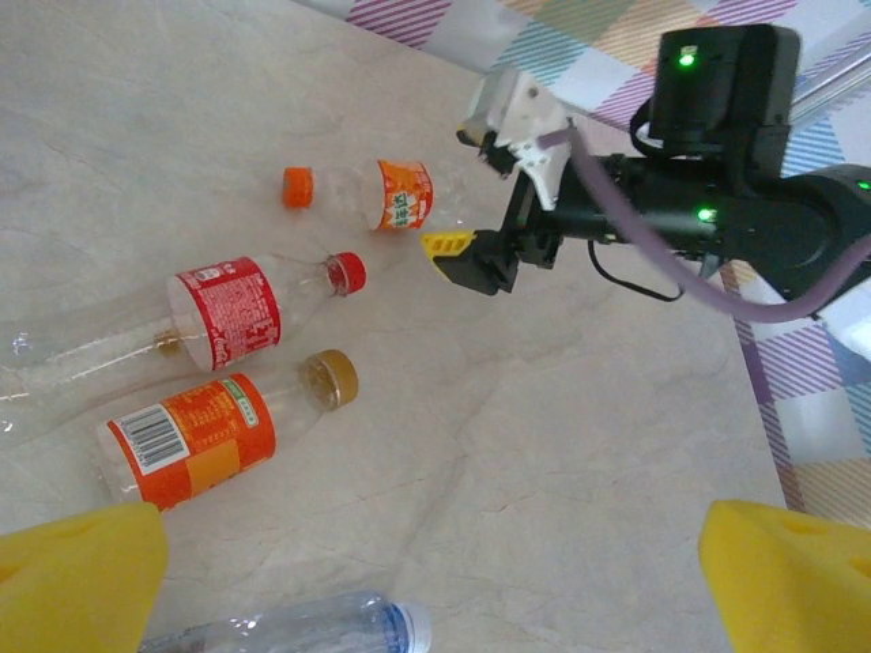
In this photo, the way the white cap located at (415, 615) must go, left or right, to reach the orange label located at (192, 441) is left.
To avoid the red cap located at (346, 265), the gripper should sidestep right.
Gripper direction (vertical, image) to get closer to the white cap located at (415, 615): down.
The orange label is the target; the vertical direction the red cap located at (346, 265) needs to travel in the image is down.
